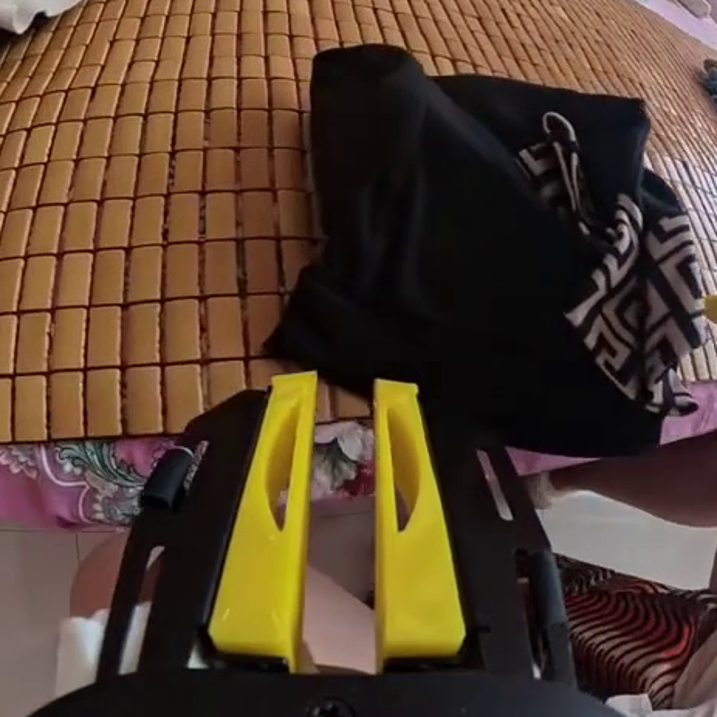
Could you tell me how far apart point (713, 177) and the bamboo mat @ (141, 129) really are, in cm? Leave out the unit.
69.5
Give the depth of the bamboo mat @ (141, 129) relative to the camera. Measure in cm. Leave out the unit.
27.9
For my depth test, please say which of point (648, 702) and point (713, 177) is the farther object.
point (713, 177)
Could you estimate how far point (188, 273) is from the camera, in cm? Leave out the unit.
25.2
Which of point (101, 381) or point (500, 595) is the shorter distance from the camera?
point (500, 595)
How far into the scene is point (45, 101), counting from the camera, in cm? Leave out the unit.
26.6
